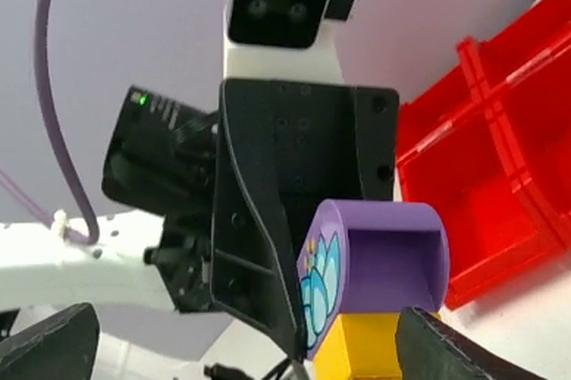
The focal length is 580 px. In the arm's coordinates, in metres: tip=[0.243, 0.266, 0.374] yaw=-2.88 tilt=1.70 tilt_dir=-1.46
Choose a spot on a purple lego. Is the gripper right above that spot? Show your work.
Purple lego: at (373, 256)
Spot straight below the gripper: (340, 376)
Error right in the image ≈ 0.023 m
Error up in the image ≈ 0.028 m
Image right, in the arm's axes = (cos(yaw), sin(yaw)) = (cos(-2.88), sin(-2.88)) = (-0.966, -0.259)
Image up, in the arm's axes = (-sin(yaw), cos(yaw)) = (0.259, -0.966)
Move = error right * image right + error up * image up = 0.023 * (-0.966, -0.259) + 0.028 * (0.259, -0.966) = (-0.015, -0.033) m
Target = tip + move = (0.243, 0.266) + (-0.015, -0.033) = (0.228, 0.233) m
Length of the move = sqrt((-0.015)^2 + (-0.033)^2) = 0.036 m
Lined up (within 0.02 m)? 0.036 >= 0.02, so no
